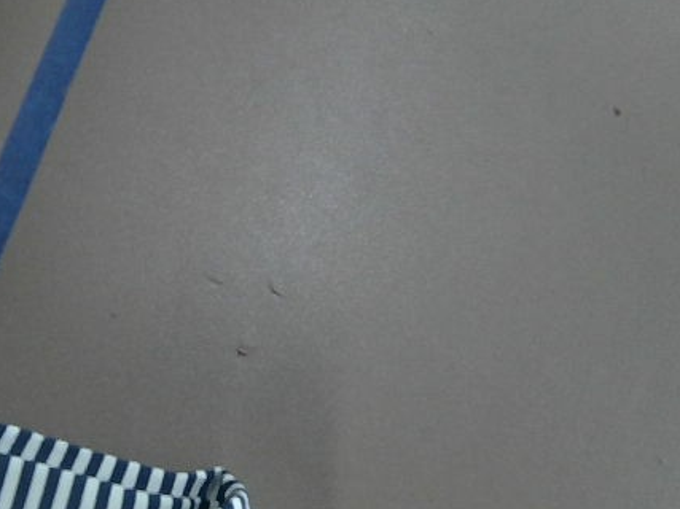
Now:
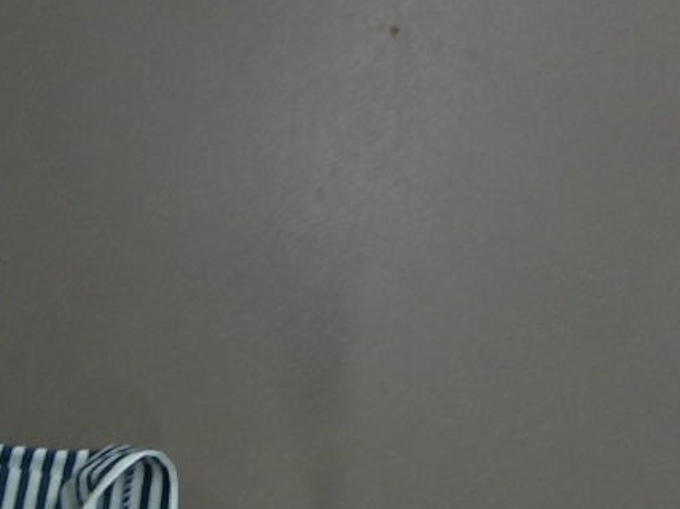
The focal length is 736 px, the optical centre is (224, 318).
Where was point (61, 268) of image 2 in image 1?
[330, 306]
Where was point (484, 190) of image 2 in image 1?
out of view
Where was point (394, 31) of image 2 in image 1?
[616, 112]
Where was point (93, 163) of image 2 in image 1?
[359, 201]
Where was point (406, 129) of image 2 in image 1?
[624, 205]
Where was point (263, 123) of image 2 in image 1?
[507, 182]
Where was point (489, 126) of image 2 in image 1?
out of view
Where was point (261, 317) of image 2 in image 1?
[511, 375]
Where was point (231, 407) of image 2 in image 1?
[487, 467]
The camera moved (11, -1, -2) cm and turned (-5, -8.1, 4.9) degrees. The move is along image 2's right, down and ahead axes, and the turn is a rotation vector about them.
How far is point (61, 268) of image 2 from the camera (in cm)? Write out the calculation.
In image 1: (330, 306)
Lens distortion: small
Corrected for the turn = (330, 306) rotated by (5, 8.1, -4.9) degrees = (436, 226)
Shift in x = 436 - 61 = 375 px
Pixels from centre = 436 - 224 = 212 px
Depth = (focal length * move right - pixels from centre * move ahead) / shift = (736 * 11 - 212 * (-2)) / 375 = (8096 - (-424)) / 375 = 8520 / 375 = 22.7 cm
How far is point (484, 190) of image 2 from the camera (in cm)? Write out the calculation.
In image 1: out of view, so can't triangulate
Estimated depth ≈ 25.8 cm
